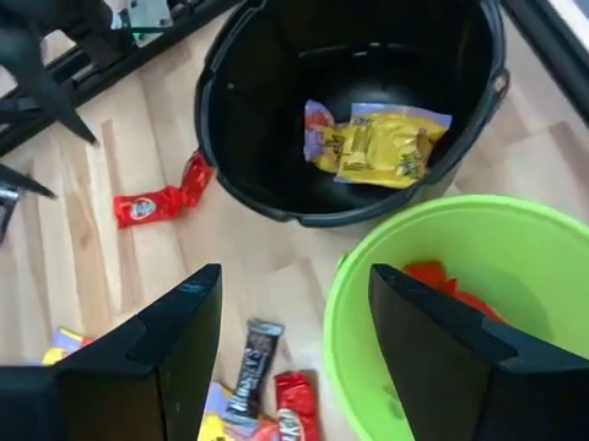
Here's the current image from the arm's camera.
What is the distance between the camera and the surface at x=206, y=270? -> 0.099 meters
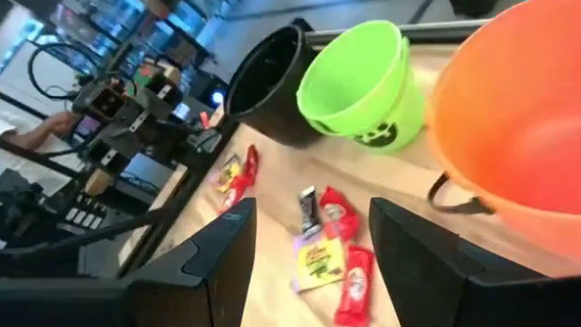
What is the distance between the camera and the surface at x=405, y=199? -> 0.350 meters
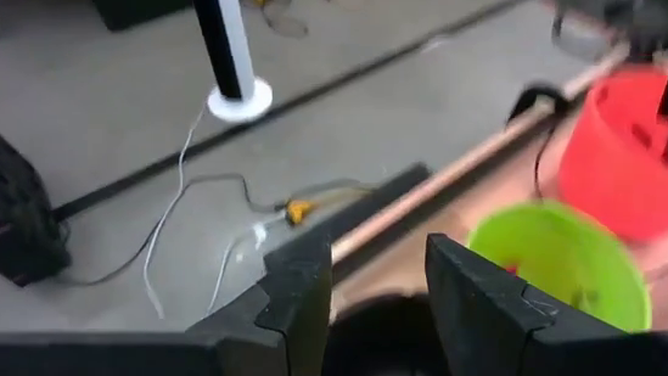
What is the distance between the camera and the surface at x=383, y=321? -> 0.312 meters
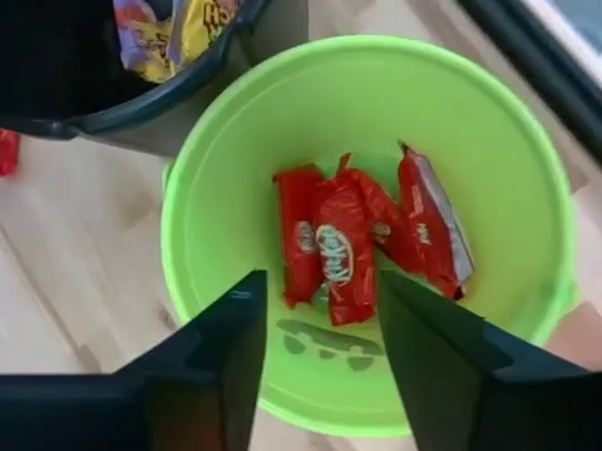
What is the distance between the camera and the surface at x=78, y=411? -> 0.034 meters
